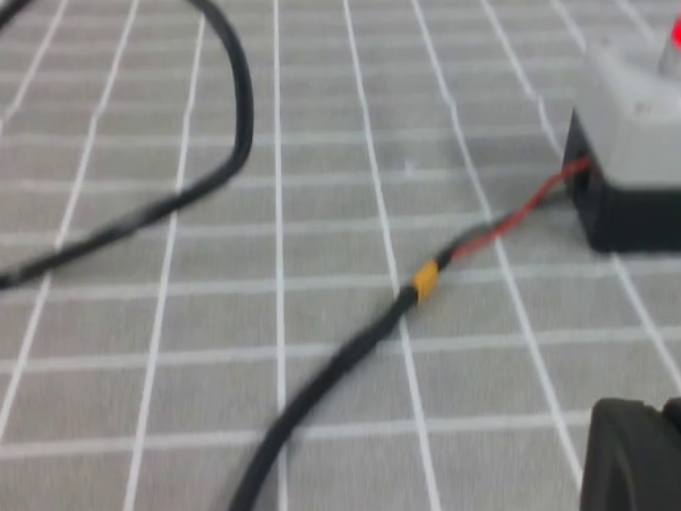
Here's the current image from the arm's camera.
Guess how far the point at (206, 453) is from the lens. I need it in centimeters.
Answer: It's 26.8 centimeters away.
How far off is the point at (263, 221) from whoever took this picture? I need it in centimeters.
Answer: 37.0 centimeters or so.
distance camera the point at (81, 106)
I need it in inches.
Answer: 17.9 inches or so.
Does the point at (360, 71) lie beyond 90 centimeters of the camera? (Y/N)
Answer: N
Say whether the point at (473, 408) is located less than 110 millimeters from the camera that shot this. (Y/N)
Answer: N
